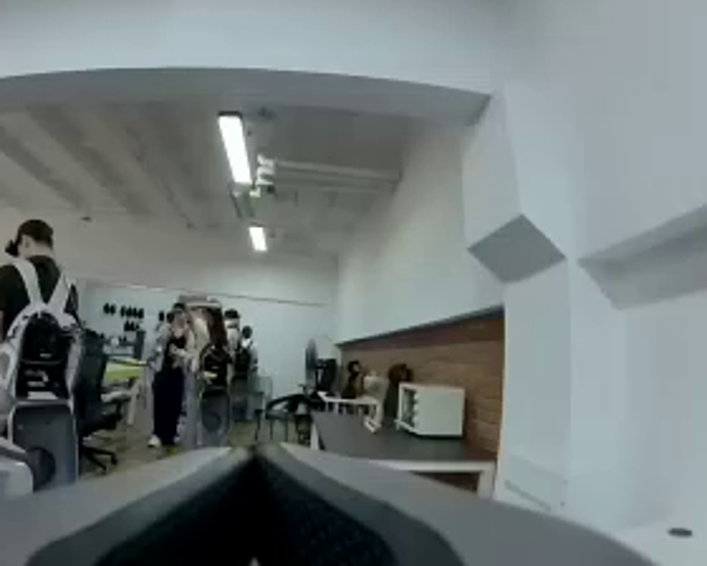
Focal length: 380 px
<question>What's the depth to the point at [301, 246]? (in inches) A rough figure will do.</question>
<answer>About 215 in.</answer>
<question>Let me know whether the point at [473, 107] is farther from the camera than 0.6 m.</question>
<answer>Yes.</answer>
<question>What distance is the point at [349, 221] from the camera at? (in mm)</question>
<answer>About 5403 mm.</answer>
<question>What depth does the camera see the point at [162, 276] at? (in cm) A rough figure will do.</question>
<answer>About 499 cm.</answer>
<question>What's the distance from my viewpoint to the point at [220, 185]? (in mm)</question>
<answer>About 4670 mm.</answer>
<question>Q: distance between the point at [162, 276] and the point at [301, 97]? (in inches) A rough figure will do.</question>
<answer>About 174 in.</answer>
